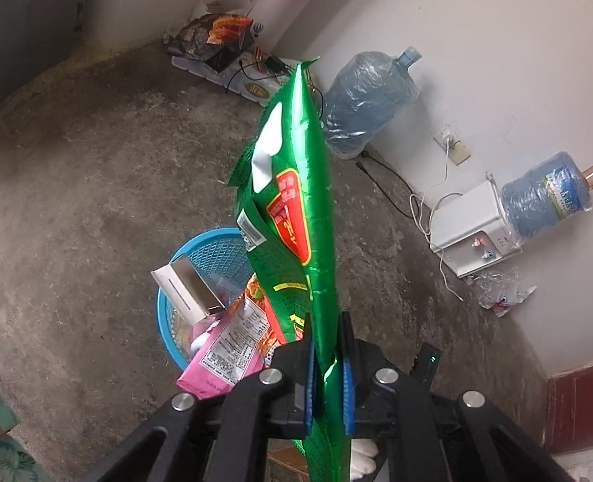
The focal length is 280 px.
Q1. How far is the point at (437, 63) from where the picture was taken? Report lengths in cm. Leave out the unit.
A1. 80.7

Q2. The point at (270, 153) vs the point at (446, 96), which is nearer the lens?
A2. point at (270, 153)

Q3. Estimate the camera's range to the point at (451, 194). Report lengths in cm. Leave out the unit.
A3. 116.1

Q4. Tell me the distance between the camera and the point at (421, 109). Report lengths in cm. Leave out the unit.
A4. 96.6

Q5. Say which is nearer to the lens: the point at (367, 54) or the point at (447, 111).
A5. point at (367, 54)

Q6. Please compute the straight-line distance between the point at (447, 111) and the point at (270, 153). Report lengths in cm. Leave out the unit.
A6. 113.4

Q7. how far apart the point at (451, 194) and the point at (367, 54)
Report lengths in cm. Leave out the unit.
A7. 75.2

